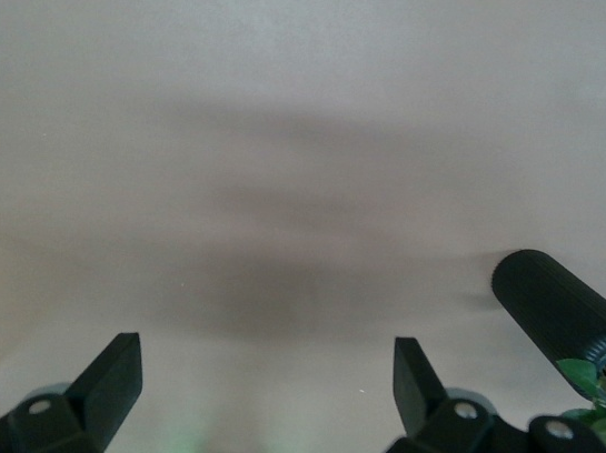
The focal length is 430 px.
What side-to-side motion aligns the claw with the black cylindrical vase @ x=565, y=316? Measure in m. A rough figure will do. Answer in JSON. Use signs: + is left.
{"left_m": -0.30}
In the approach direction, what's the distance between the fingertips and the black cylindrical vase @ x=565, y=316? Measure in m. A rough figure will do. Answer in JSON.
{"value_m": 0.29}
